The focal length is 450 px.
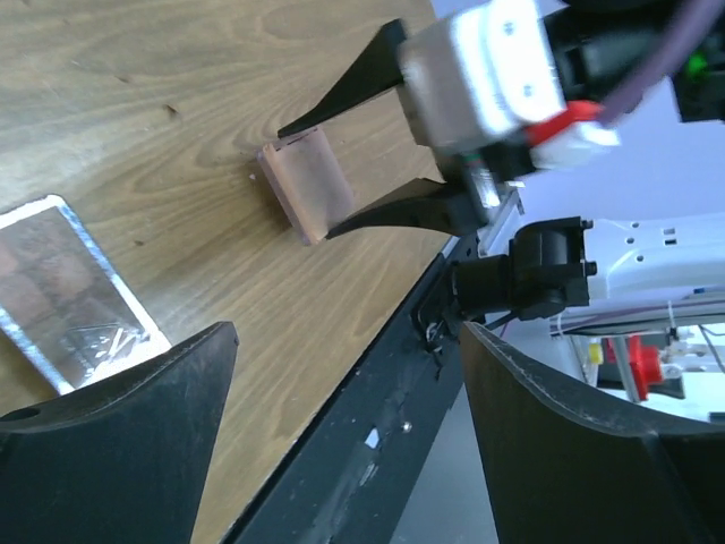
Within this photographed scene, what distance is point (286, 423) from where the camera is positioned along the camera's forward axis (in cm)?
29.3

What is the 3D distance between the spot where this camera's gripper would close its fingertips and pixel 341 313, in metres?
0.21

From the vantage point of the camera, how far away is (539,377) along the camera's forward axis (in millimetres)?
95

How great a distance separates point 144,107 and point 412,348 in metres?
0.30

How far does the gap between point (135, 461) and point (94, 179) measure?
0.18 meters

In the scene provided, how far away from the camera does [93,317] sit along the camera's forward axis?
0.20m

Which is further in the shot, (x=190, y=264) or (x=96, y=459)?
(x=190, y=264)

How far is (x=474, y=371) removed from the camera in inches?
5.24

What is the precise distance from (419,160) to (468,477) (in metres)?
0.35

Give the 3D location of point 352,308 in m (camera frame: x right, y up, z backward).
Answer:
(-0.010, -0.026, -0.367)

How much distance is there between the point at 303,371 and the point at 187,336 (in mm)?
92

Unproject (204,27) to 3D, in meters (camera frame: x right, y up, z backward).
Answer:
(-0.107, 0.165, -0.291)

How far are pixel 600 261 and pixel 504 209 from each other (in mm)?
320

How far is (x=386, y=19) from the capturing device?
49.6 centimetres

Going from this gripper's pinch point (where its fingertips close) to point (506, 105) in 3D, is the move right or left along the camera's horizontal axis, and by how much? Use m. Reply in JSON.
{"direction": "right", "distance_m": 0.050}

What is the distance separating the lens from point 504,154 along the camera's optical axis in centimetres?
14.7

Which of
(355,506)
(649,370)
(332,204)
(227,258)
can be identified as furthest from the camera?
(649,370)

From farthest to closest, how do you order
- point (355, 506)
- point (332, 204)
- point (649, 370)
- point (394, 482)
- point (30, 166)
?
point (649, 370) > point (394, 482) > point (355, 506) > point (332, 204) > point (30, 166)

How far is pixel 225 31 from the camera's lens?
12.04 inches

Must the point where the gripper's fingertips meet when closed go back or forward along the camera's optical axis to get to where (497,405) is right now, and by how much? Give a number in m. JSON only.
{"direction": "back", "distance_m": 0.040}

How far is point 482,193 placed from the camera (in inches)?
8.08

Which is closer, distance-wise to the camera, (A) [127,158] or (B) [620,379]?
(A) [127,158]

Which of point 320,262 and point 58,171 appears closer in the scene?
point 58,171

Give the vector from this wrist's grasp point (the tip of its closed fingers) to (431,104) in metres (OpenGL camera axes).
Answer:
(0.029, 0.078, -0.003)

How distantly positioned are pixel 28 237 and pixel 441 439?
380 millimetres

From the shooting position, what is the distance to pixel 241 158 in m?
0.30

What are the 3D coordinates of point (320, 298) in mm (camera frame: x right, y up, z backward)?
(-34, -16, -338)
